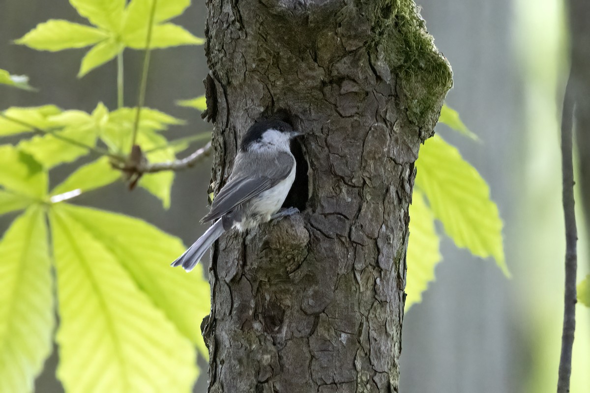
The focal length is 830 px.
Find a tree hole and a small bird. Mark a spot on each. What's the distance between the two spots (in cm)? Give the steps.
Tree hole: at (300, 179), depth: about 56.4 cm
Small bird: at (250, 186), depth: about 51.4 cm
Gap across the image: about 3.1 cm
Depth gap = 56.4 - 51.4 = 5.0 cm
Straight-line distance = sqrt(gap across the image^2 + depth gap^2) = sqrt(3.1^2 + 5.0^2) = 5.9 cm
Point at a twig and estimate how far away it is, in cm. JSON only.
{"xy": [165, 165], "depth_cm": 56.9}
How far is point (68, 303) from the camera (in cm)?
52.1
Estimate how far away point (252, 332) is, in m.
0.473
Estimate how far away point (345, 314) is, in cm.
47.2
